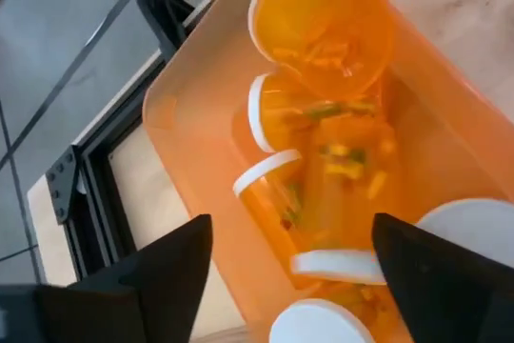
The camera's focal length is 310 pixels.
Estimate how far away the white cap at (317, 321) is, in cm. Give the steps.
True span: about 3.5 cm
Edges: (275, 321), (359, 321)
Span in pixels = 359 - 275 = 84 px
Depth = focal length * true span / span in pixels = 310 * 3.5 / 84 = 12.9 cm
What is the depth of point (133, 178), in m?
0.288
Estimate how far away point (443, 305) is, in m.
0.070
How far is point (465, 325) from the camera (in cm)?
6.4
